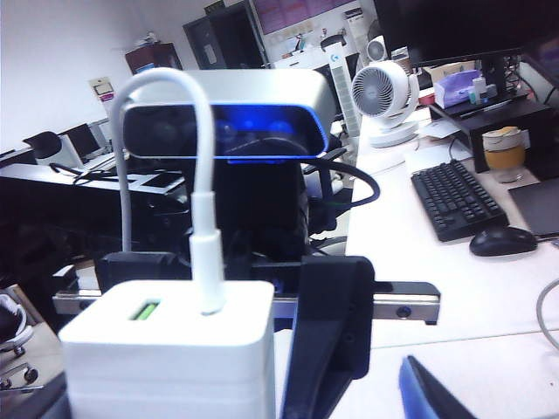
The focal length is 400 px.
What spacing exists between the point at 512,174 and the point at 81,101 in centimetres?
511.3

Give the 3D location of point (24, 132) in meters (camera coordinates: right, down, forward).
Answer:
(-2.737, -0.801, 4.201)

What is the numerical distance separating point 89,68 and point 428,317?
582.3 cm

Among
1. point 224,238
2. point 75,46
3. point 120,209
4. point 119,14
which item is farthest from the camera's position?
point 119,14

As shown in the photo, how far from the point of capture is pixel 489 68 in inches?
45.80

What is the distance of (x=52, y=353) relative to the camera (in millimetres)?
2583

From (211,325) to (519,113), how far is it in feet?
3.787

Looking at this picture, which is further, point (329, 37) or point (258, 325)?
point (329, 37)

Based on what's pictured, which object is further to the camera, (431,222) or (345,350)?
(431,222)

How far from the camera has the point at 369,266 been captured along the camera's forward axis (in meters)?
0.161

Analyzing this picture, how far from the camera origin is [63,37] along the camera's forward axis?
4790 mm

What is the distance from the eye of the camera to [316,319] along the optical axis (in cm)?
15.1

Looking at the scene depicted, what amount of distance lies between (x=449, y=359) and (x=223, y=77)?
55.3cm

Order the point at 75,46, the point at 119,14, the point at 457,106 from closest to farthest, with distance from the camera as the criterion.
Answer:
the point at 457,106
the point at 75,46
the point at 119,14

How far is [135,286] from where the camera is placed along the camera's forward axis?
10.6 cm

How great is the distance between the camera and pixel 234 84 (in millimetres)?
144

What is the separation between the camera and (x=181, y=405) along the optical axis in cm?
9.0

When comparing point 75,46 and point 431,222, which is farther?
point 75,46

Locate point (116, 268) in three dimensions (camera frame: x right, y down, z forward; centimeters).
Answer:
(-7.2, 2.6, 17.2)

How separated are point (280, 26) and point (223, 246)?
6709 mm

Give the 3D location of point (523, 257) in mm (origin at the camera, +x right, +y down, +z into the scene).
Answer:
(424, 88, 708)

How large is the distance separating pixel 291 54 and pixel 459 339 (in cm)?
635.2

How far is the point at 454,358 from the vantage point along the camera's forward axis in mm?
561
